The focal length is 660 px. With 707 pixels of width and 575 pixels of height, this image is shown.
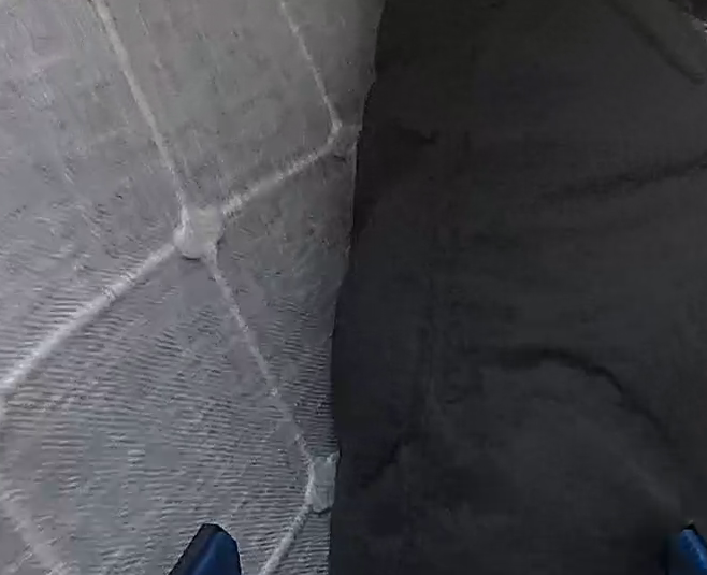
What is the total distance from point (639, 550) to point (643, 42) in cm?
13.9

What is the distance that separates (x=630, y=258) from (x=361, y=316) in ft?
0.20

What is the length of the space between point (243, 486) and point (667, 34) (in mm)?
171

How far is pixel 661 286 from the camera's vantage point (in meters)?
0.13

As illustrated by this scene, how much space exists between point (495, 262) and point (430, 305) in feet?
0.06

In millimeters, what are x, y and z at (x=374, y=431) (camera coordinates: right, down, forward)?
(4, 29, 130)

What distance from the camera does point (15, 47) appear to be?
0.358 feet

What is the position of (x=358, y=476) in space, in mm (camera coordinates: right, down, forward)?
(1, 38, 129)

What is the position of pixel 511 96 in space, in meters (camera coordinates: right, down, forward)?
(0.038, -0.048, 0.156)

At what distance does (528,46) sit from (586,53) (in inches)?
0.63

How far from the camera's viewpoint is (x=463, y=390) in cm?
12.4

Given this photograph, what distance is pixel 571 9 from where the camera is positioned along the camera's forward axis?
0.17m

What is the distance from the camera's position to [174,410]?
0.12 metres

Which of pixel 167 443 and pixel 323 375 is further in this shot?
pixel 323 375

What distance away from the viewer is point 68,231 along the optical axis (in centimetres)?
11.2

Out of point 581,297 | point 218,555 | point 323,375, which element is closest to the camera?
point 218,555

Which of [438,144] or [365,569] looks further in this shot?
[438,144]

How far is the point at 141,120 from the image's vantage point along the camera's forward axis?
0.431 ft

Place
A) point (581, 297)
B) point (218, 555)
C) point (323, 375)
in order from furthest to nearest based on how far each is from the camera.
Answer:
point (323, 375)
point (581, 297)
point (218, 555)

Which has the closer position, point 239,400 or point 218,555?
point 218,555

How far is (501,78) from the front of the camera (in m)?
0.16

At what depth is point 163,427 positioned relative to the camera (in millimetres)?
119

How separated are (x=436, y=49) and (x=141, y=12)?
0.08 meters
